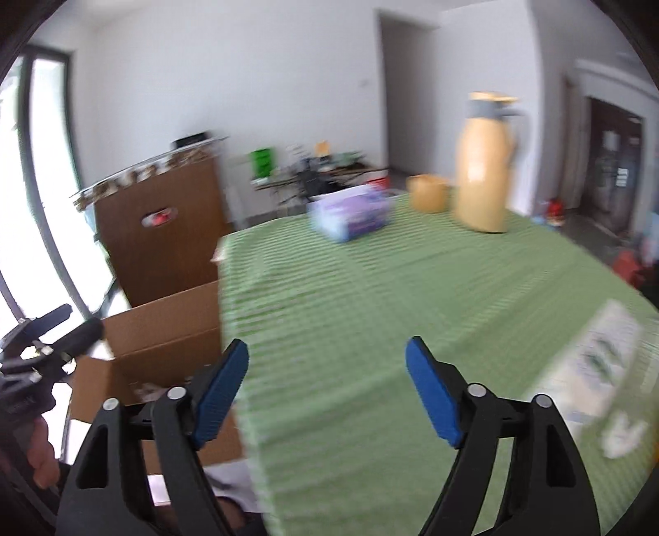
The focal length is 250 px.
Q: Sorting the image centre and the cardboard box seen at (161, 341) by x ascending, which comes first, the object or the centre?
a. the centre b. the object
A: b
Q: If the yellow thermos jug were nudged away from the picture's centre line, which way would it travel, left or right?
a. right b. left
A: a
